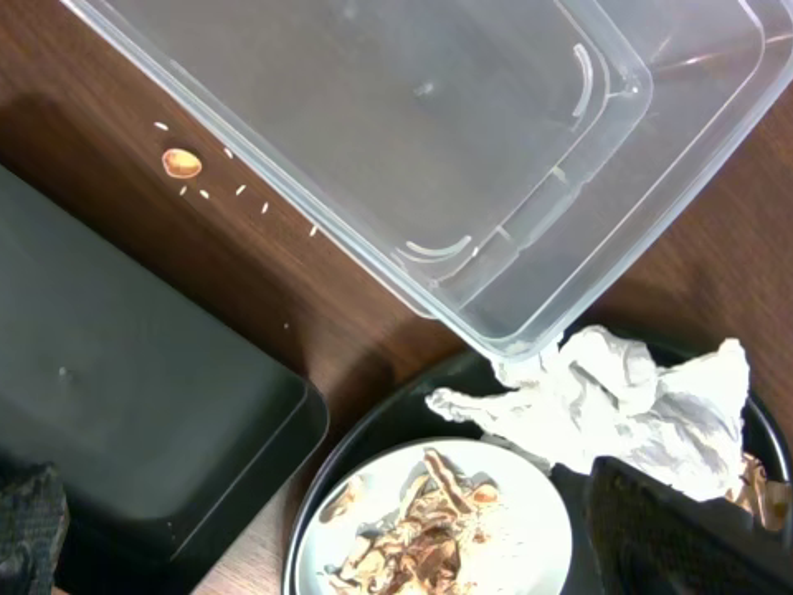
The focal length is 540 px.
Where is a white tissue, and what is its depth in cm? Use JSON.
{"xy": [595, 405], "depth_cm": 31.6}
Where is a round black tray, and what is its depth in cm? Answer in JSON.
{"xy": [400, 422], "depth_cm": 34.3}
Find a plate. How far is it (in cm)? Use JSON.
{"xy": [536, 562], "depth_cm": 37.6}
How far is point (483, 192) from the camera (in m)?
0.314
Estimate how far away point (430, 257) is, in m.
0.319
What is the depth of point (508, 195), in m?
0.315
